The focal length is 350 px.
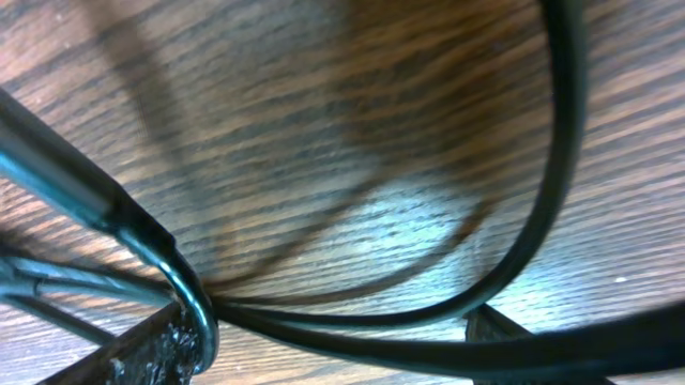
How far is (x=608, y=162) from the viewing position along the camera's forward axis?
6.5 cm

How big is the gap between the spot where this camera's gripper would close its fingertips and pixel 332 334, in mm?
20

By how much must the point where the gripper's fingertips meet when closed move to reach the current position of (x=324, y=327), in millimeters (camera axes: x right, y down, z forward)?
(-4, 8, 14)

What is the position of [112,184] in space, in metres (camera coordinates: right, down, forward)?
(-0.049, -0.001, 0.075)

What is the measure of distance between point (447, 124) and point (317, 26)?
0.03 metres

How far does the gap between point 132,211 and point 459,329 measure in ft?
0.31

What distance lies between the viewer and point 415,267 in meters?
0.09

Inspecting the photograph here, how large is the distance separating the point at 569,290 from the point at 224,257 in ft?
0.30

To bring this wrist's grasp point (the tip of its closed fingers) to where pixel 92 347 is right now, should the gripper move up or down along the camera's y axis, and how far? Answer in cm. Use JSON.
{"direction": "down", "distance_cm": 2.8}

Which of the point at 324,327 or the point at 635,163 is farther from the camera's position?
the point at 324,327

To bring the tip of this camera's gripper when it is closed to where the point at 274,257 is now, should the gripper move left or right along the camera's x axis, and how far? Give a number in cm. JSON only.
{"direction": "left", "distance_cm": 1.7}

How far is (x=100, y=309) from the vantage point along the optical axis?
0.12m

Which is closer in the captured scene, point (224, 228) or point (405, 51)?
point (405, 51)

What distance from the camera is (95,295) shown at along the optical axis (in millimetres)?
115

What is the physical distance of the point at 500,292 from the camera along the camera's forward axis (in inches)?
3.55

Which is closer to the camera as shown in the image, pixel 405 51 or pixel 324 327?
pixel 405 51

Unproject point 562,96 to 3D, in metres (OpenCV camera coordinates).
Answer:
(0.038, -0.016, 0.059)

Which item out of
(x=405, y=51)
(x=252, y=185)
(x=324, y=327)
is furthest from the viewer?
(x=324, y=327)

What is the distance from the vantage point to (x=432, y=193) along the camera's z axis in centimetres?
7.4

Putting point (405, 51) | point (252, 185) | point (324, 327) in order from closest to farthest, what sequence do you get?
point (405, 51) < point (252, 185) < point (324, 327)

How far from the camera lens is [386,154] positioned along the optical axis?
0.07m

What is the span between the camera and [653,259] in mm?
77

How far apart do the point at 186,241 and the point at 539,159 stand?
0.284 ft

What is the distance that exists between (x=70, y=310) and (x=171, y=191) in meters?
0.08

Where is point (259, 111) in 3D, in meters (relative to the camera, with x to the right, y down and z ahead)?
(-0.016, -0.016, 0.068)

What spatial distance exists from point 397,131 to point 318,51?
2.1 cm

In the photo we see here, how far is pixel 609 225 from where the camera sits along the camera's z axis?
0.241 feet
